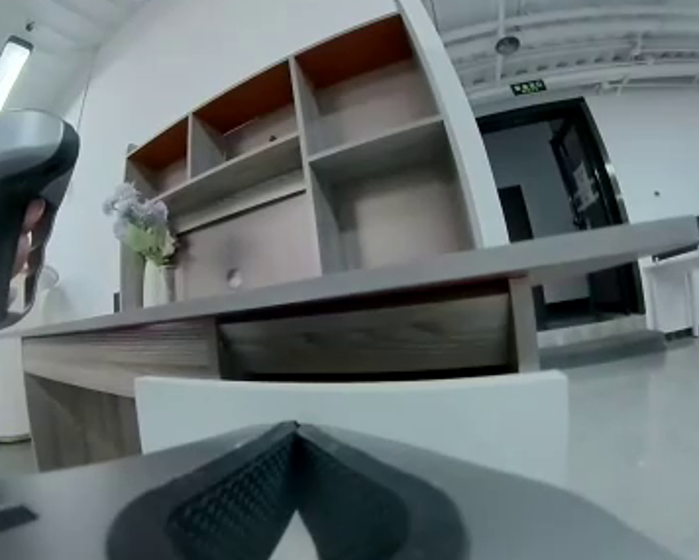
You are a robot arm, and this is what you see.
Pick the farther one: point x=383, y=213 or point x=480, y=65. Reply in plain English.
Point x=480, y=65, it's more distant.
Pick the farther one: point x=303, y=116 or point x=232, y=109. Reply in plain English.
Point x=232, y=109, it's more distant.
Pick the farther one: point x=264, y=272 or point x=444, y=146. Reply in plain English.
Point x=264, y=272, it's more distant.
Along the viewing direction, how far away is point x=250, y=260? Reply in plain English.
The camera is 716 millimeters from point x=250, y=260.
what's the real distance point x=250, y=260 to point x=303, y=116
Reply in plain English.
Straight line: 364 millimeters.
